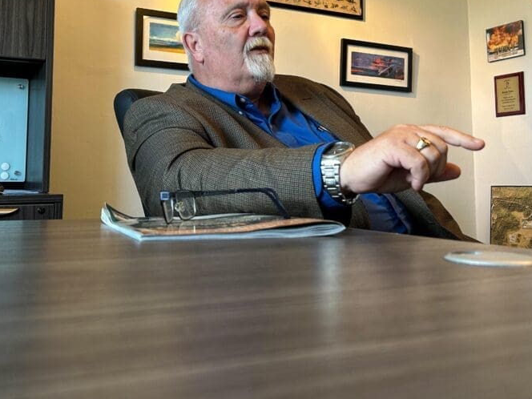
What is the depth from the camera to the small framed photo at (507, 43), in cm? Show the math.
Edges: (505, 23), (505, 60)
True span parallel to the image plane ≈ 22.1 cm
Span in pixels = 60 − 23 = 37 px
Focal length ≈ 600 px
Depth = focal length × true span / span in pixels = 600 × 22.1 / 37 = 358.4 cm
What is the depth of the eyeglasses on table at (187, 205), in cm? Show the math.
Edges: (161, 207), (281, 202)
True span parallel to the image plane ≈ 17.9 cm
Span in pixels = √((281 − 161)² + (207 − 202)²) = 120 px
Depth = focal length × true span / span in pixels = 600 × 17.9 / 120 = 89.5 cm
